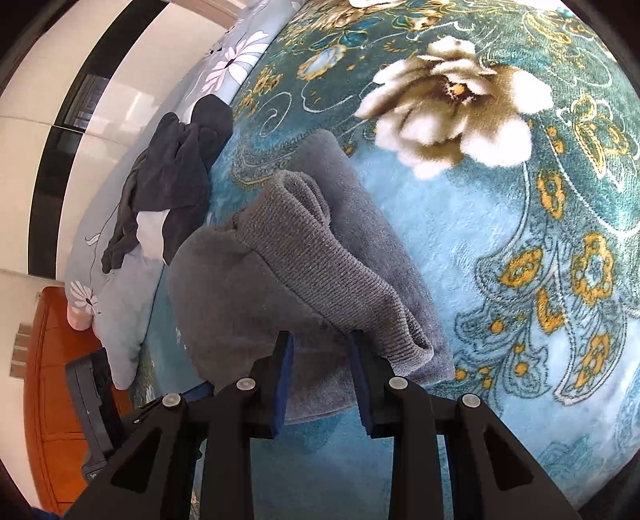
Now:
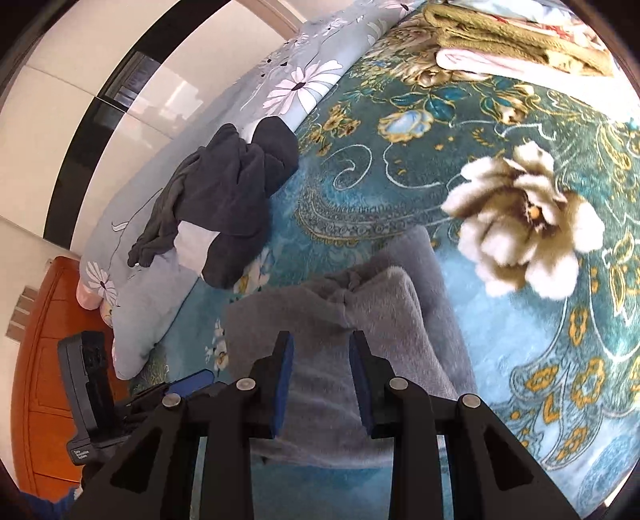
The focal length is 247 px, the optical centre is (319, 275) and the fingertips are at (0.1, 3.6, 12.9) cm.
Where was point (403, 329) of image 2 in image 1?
[294, 233]
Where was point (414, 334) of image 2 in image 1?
[308, 233]
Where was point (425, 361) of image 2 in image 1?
[336, 261]
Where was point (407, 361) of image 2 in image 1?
[317, 268]
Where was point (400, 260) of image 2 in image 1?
[300, 167]
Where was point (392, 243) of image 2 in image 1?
[296, 156]
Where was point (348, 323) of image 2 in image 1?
[242, 247]
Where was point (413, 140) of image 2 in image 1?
[327, 71]
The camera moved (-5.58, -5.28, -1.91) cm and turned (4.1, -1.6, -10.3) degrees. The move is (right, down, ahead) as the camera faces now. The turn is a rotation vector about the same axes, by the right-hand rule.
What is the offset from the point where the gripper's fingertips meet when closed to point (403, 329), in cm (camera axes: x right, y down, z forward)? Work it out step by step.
Match in image 1: (294, 233)
Lens distortion: small
With the camera's turn undone = (294, 233) rotated by (-4.1, 1.6, 10.3) degrees = (307, 248)
Disparity in x = 307 - 403 = -96 px
Pixels from centre = 307 - 319 = -12 px
Depth = (focal length * move right - pixels from centre * move ahead) / disparity = (247 * (-5.58) - (-12) * (-1.91)) / (-96) = (-1378.26 - 22.92) / (-96) = -1401.18 / (-96) = 14.6 cm
Right of the camera: about 5.2 cm
Down from the camera: about 3.4 cm
From the fingertips = (right, down, depth) - fingertips = (5.2, 3.4, 14.6) - (0.1, 3.6, 12.9) = (5.1, -0.2, 1.7) cm
Would the fingertips close on that exact spot? no
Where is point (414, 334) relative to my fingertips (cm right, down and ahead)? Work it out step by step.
Match in image 1: (308, 233)
Lens distortion: small
With the camera's turn undone = (308, 233) rotated by (-4.1, 1.6, 10.3) degrees = (321, 250)
Disparity in x = 321 - 414 = -93 px
Pixels from centre = 321 - 319 = 2 px
Depth = (focal length * move right - pixels from centre * move ahead) / disparity = (247 * (-5.58) - 2 * (-1.91)) / (-93) = (-1378.26 - (-3.82)) / (-93) = -1374.44 / (-93) = 14.8 cm
Right of the camera: about 6.1 cm
Down from the camera: about 3.8 cm
From the fingertips = (right, down, depth) - fingertips = (6.1, 3.8, 14.8) - (0.1, 3.6, 12.9) = (6.0, 0.2, 1.9) cm
Would the fingertips close on that exact spot? no
